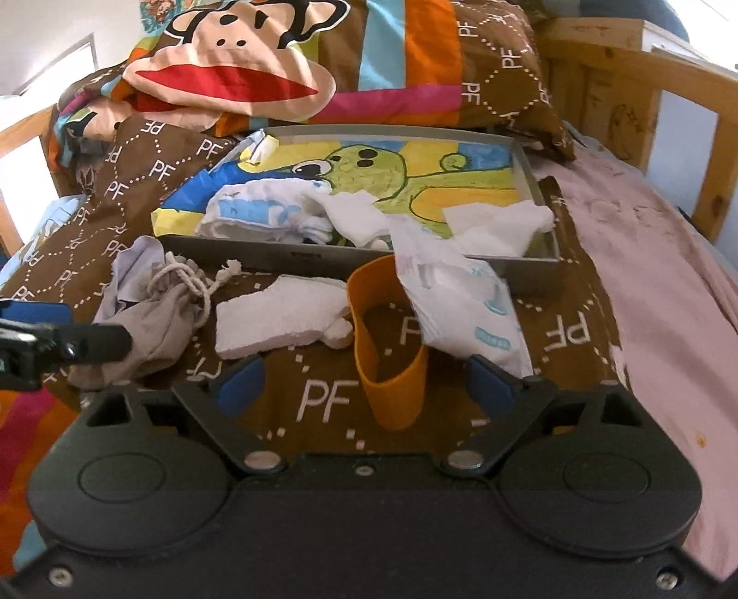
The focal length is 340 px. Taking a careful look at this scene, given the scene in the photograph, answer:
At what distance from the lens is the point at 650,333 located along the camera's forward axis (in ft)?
0.579

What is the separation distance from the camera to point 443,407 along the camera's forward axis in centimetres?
16.0

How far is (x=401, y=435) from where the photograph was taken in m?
0.151

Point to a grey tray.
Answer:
[355, 263]

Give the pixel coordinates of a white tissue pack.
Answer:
[461,304]

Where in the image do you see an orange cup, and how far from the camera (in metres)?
[388, 350], 0.187 metres

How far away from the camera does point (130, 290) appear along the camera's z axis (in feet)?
0.729

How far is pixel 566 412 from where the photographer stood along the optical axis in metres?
0.073

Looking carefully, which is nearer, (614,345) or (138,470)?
(138,470)

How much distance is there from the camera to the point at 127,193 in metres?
0.354

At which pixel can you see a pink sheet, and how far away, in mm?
(646, 300), 202 mm

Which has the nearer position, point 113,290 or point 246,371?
point 246,371

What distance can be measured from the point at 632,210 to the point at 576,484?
1.339 ft

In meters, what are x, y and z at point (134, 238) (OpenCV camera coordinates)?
(-0.250, -0.049, 0.304)

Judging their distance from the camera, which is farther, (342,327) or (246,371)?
(342,327)

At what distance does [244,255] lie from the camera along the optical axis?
239 millimetres

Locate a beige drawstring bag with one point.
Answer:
[157,318]

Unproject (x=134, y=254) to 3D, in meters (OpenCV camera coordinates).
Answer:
(-0.201, -0.025, 0.244)

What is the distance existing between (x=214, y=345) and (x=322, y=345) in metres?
0.074

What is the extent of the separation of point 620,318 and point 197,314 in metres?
0.298

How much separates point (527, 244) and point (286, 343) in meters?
0.172

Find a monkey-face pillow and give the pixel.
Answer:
(222,79)

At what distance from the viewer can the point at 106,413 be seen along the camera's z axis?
65 mm
